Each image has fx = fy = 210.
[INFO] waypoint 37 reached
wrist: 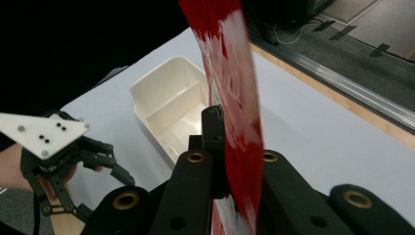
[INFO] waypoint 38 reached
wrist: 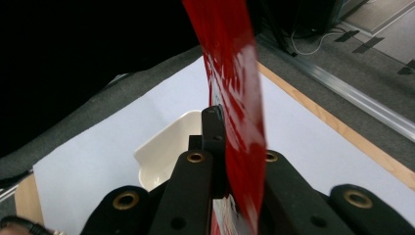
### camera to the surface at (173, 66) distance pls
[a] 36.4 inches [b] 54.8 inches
b

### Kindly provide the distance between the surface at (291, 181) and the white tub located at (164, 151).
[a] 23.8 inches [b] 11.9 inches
b

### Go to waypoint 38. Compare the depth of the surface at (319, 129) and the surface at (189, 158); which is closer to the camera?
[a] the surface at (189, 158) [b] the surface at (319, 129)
a

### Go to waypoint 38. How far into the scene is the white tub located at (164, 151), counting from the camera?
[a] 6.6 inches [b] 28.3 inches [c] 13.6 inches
c

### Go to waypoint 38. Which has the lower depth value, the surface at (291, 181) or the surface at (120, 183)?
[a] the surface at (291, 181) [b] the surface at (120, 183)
a

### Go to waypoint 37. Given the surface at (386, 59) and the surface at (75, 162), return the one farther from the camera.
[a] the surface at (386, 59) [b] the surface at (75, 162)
a

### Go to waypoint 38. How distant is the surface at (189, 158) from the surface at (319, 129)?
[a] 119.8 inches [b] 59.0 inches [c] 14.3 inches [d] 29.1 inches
c

